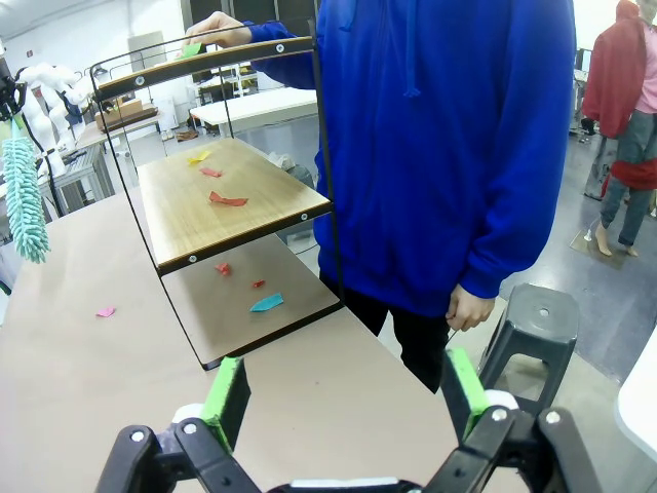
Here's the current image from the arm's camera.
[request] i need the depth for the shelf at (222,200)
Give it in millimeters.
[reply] 450
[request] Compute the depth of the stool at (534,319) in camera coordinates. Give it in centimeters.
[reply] 102.2
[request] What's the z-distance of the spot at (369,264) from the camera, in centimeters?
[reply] 60.6
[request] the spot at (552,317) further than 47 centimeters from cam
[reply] Yes
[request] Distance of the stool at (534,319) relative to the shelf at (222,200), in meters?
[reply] 0.999
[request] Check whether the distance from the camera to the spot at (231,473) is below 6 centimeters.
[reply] No
